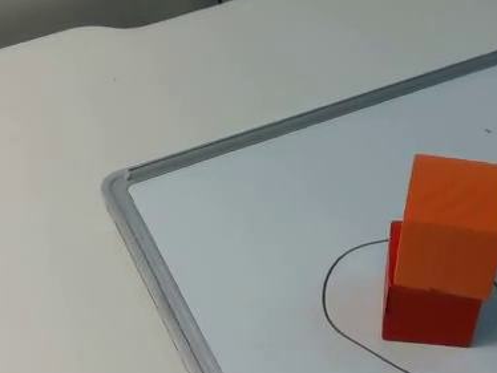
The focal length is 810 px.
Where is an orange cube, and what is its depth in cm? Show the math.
Pixel: (459, 199)
Endpoints: (444, 292), (465, 161)
Apparent size = sqrt((465 - 444)**2 + (292 - 161)**2) = 133 px
Actual size ~ 6.8 cm
Depth = focal length * actual size / apparent size = 810 * 6.8 / 133 = 41.4 cm
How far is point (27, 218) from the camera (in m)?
0.572
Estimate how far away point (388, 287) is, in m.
0.442
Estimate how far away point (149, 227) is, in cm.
55.2
